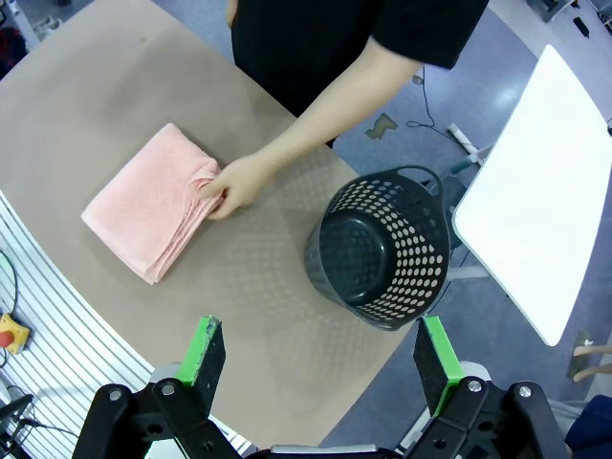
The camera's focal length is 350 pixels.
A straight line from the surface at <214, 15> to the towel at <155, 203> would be 165.1 cm long.
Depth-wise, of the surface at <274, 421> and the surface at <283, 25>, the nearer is the surface at <283, 25>.
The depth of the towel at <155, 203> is 61.0 cm.
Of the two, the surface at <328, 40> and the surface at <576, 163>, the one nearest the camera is the surface at <328, 40>.
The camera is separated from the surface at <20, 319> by 65.7 cm.
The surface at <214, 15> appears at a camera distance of 168.6 cm.
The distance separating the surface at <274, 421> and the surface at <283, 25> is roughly 78.5 cm.
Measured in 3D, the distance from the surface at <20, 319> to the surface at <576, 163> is 189.5 cm.
